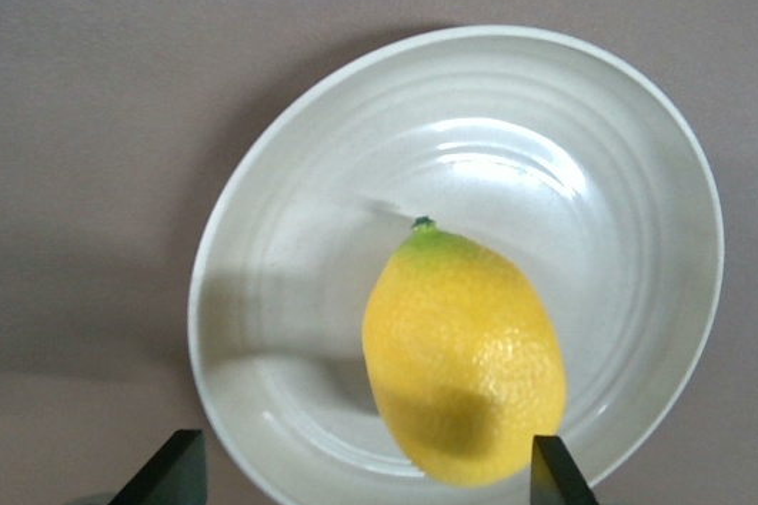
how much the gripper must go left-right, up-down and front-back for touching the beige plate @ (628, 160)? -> 3.6 inches right, then 3.6 inches up, then 1.8 inches forward
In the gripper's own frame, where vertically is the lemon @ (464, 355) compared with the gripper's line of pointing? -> 1.3 inches up
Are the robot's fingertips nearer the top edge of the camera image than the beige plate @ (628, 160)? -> no
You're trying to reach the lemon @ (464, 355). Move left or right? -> right
